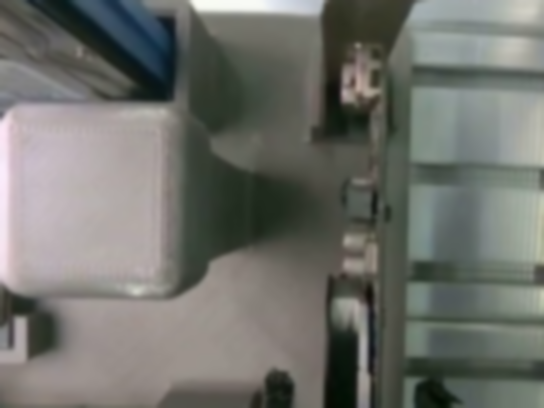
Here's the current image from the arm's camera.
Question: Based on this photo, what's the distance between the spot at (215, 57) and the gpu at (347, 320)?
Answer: Roughly 12.1 centimetres in a straight line.

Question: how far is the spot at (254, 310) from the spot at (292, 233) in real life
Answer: Straight line: 3.4 centimetres.

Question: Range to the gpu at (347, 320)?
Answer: Somewhere near 14.5 centimetres.

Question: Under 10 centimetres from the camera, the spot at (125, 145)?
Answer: Yes.

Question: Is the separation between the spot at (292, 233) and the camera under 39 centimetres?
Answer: Yes.

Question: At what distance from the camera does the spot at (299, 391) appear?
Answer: The spot at (299, 391) sits about 22.0 centimetres away.

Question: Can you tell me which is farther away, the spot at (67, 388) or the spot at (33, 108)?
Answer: The spot at (67, 388) is more distant.

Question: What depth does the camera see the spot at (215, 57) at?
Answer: Roughly 21.9 centimetres from the viewpoint.

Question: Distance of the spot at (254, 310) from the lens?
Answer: 22.2 centimetres, roughly.

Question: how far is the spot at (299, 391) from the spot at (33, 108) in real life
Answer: roughly 16.8 centimetres

